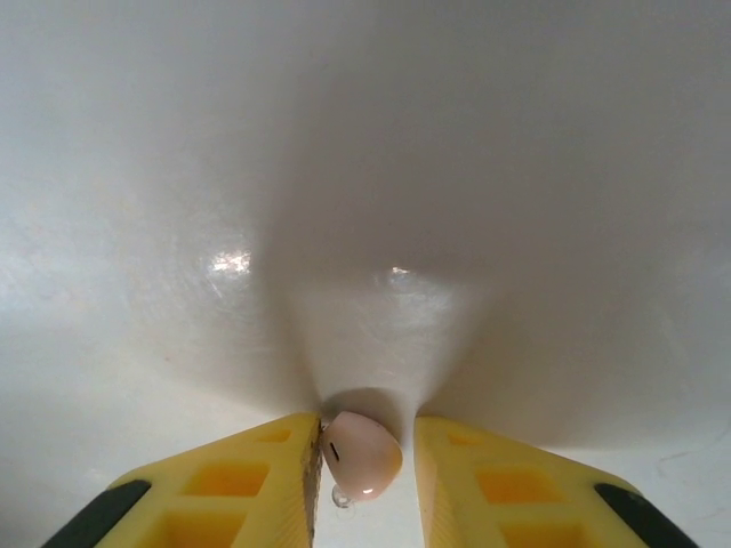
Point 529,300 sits 68 millimeters from the camera.
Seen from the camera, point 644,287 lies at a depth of 63 millimeters.
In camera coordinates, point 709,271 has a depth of 60 millimeters.
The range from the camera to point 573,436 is 85 millimeters.
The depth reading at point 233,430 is 101 millimeters.
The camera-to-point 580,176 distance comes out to 55 millimeters.
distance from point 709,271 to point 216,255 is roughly 71 millimeters
